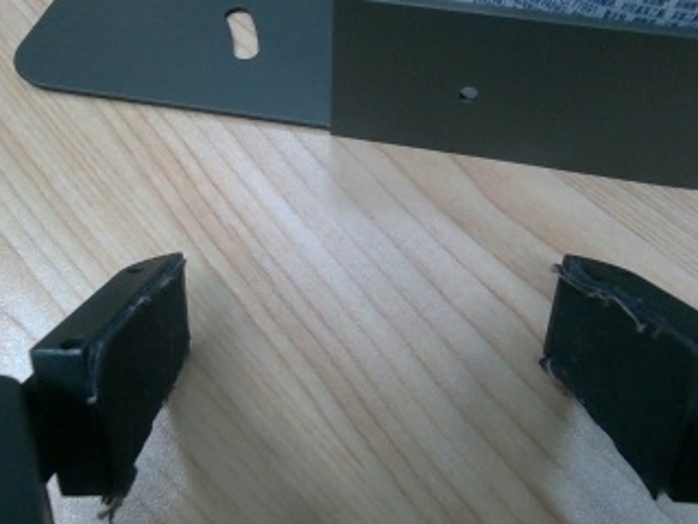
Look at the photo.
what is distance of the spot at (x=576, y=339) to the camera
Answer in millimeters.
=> 83 mm.
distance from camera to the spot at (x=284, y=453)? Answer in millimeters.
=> 93 mm.
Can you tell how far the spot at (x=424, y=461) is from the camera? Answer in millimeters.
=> 93 mm.
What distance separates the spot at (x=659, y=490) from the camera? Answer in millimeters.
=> 65 mm.
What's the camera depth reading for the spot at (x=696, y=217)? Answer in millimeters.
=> 124 mm.
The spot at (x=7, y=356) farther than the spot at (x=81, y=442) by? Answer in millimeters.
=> 36 mm.
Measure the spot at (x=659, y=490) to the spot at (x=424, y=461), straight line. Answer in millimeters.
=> 40 mm.
